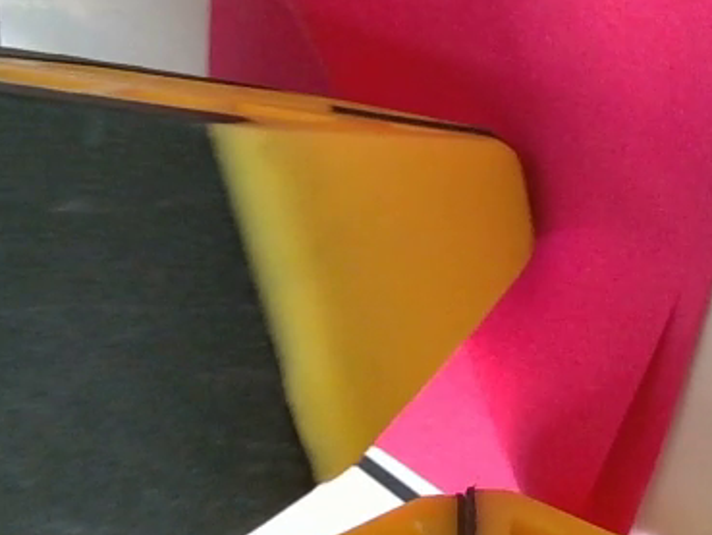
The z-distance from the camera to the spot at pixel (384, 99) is 10.9 centimetres.
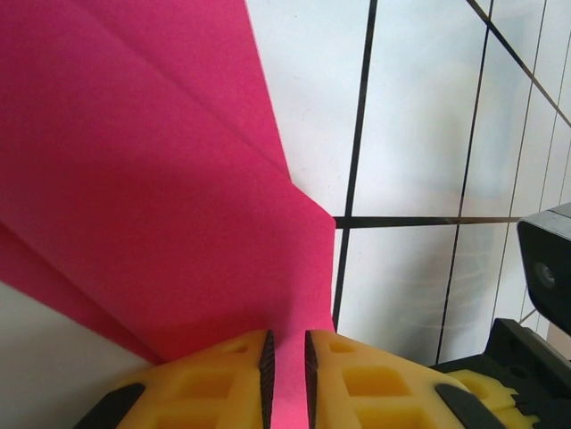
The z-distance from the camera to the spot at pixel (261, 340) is 8.3 centimetres.
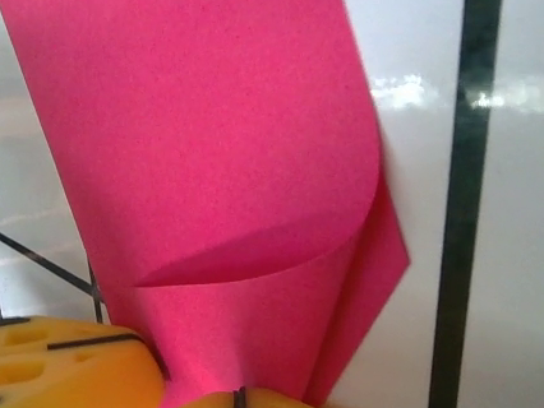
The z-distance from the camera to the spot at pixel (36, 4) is 11.9 centimetres.
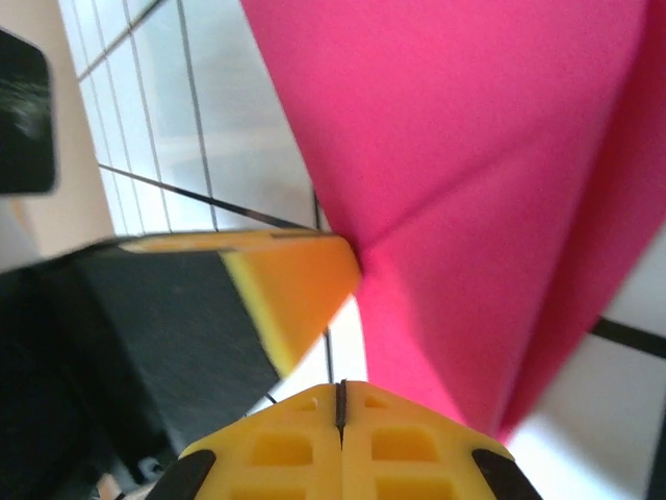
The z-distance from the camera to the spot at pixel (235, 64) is 15.8 centimetres.
